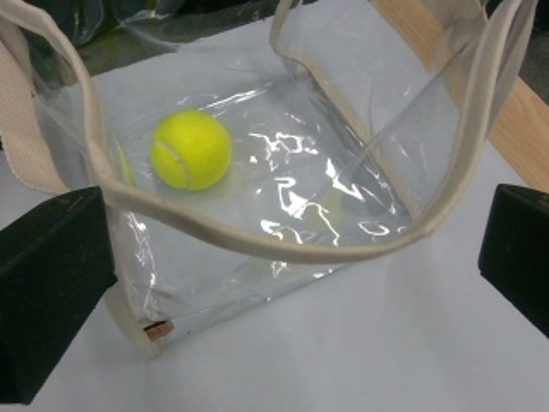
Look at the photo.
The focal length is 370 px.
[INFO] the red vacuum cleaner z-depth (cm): Not in view
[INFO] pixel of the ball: <191, 148>
